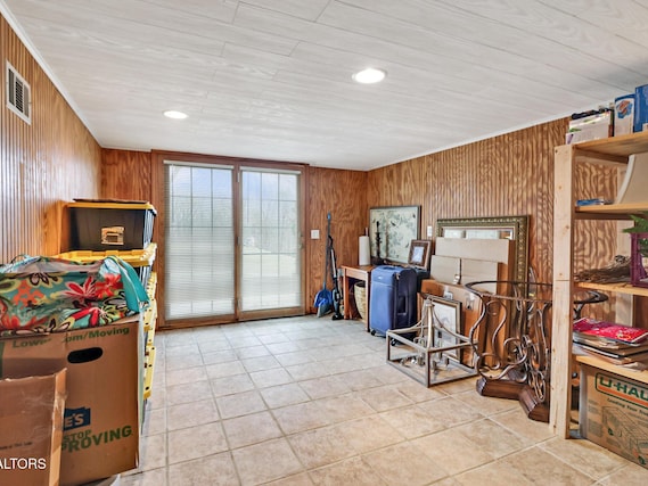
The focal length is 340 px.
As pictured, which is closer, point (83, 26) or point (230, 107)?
point (83, 26)

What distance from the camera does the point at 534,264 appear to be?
3.04 m

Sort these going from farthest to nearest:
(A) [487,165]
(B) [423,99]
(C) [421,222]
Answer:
(C) [421,222] > (A) [487,165] > (B) [423,99]

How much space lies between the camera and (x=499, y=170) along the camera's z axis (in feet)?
10.9

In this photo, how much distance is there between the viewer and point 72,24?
4.80 feet

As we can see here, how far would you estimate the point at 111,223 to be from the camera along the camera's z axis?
85.3 inches

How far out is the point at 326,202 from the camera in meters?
5.05

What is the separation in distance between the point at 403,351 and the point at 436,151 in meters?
2.30

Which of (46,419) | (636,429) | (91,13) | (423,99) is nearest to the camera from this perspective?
(46,419)

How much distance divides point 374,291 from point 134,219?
2.77 metres

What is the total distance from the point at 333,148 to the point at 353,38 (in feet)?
7.47

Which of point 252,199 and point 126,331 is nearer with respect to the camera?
point 126,331

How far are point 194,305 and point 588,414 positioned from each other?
3.95 meters

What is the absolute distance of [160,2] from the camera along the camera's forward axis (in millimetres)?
1345

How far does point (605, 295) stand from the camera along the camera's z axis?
93.6 inches

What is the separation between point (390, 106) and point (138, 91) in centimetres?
180

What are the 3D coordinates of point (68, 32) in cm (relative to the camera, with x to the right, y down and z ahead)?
(-120, -99, 152)

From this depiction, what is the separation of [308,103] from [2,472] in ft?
8.02

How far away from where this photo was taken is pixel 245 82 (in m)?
2.13

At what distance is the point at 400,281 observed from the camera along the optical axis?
151 inches

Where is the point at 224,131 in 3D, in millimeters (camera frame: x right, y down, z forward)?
(-960, -1077, 3197)

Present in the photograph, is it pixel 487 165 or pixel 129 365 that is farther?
pixel 487 165

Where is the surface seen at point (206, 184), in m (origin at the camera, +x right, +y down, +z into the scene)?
(-1.52, -0.75, 4.28)
